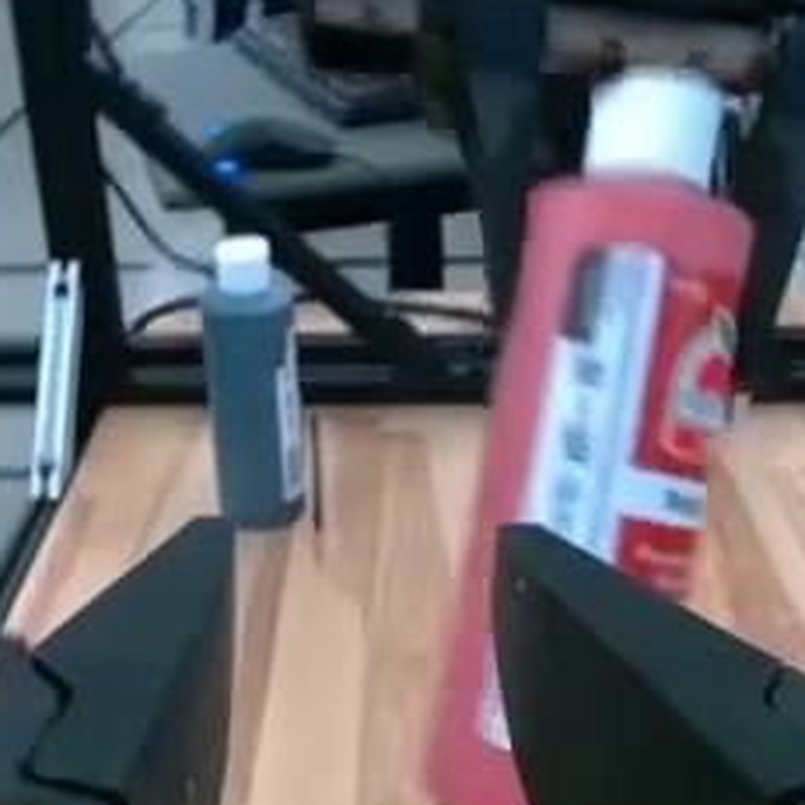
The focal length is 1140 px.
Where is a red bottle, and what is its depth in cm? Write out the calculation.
Location: (614, 386)
Opposite edges: (488, 438), (705, 478)
Span in pixels = √((705 − 488)² + (478 − 438)²) = 221 px
Actual span ≈ 4.8 cm
Depth = focal length × actual span ÷ span in pixels = 1140 × 4.8 ÷ 221 = 24.8 cm
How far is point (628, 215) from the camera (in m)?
0.245
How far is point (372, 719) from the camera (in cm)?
51.2
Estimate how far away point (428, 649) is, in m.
0.549
